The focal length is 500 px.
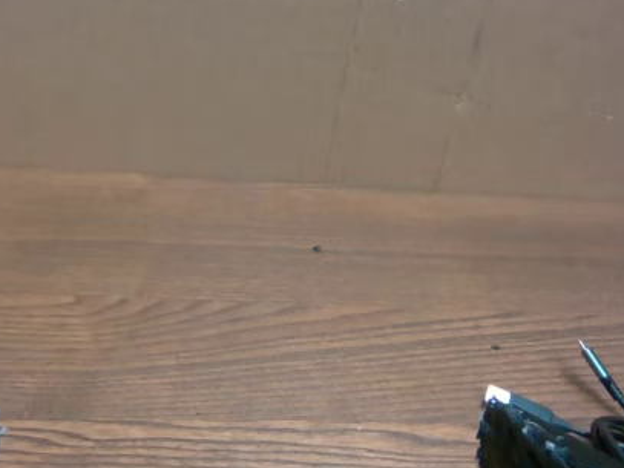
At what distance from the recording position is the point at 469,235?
22.32 inches

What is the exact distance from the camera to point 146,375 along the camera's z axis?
0.314 metres

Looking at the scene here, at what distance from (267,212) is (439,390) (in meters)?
0.272

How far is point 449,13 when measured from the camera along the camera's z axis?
57.7 cm

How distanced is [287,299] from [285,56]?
0.970 feet

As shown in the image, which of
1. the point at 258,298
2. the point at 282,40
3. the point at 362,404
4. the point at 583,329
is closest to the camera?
the point at 362,404

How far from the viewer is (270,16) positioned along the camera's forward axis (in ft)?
1.774

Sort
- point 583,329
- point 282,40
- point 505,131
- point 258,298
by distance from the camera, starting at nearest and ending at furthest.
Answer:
point 258,298 < point 583,329 < point 282,40 < point 505,131

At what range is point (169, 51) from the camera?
0.536m

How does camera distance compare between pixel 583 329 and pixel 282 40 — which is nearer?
pixel 583 329

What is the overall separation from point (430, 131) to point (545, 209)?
17.6cm

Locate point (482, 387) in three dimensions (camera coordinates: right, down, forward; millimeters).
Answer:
(117, 107, 360)

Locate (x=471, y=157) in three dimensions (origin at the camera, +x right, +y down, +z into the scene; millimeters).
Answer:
(199, -97, 665)

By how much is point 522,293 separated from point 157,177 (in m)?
0.412

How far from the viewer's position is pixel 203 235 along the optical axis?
0.483 metres

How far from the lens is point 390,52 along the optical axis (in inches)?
23.01

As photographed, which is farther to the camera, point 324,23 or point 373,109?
point 373,109

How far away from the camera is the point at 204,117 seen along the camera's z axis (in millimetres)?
577

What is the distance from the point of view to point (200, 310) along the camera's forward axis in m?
0.381

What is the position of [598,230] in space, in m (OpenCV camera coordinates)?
(0.332, -0.003, 0.628)

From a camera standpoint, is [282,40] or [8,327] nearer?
[8,327]

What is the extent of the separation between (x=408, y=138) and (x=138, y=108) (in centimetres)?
32.8

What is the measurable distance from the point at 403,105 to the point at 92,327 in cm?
44.0
